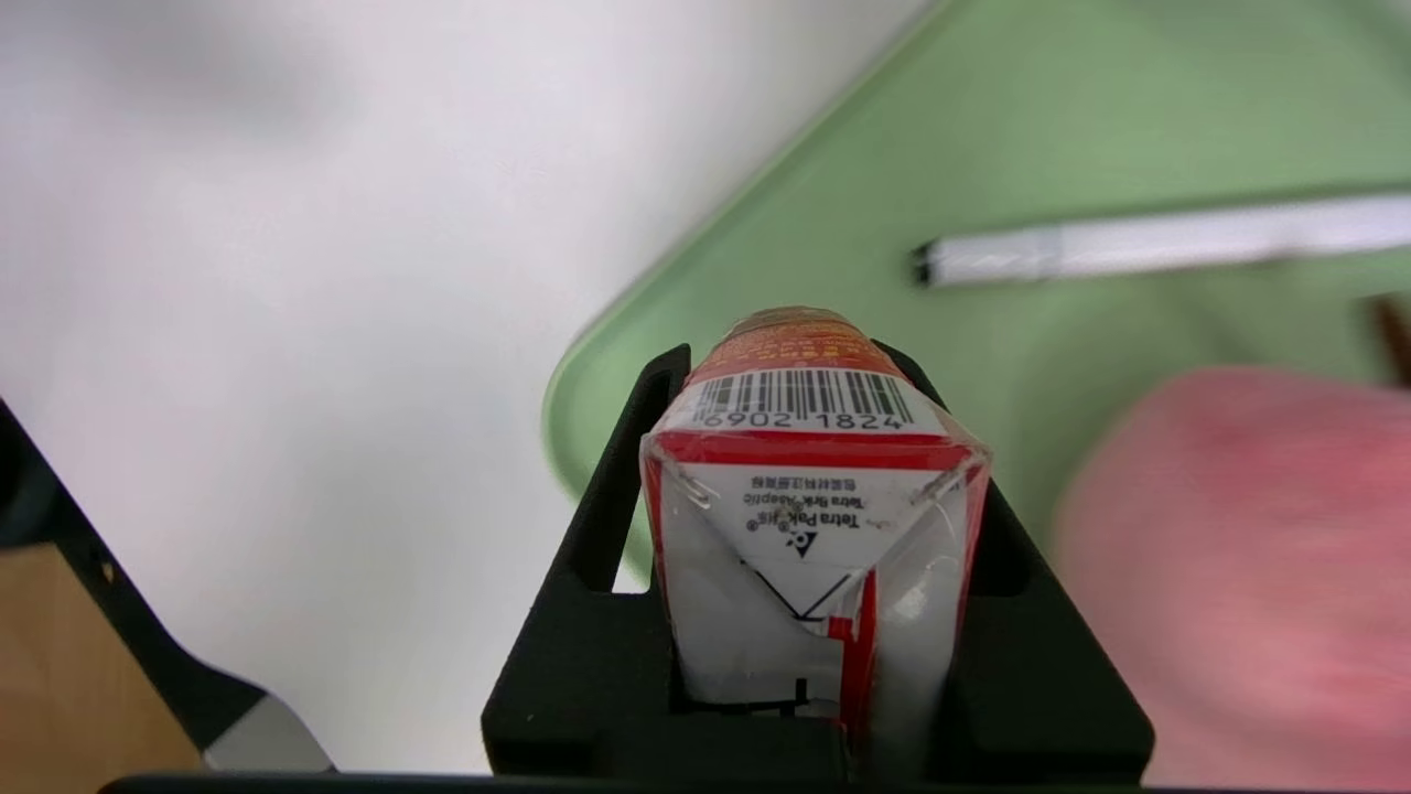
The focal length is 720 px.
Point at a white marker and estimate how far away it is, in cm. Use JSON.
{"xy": [1156, 246], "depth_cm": 19.9}
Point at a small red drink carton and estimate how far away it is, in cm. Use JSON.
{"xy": [811, 485], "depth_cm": 6.2}
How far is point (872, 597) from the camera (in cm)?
6.4
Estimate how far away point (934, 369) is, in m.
0.22
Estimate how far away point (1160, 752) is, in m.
0.15
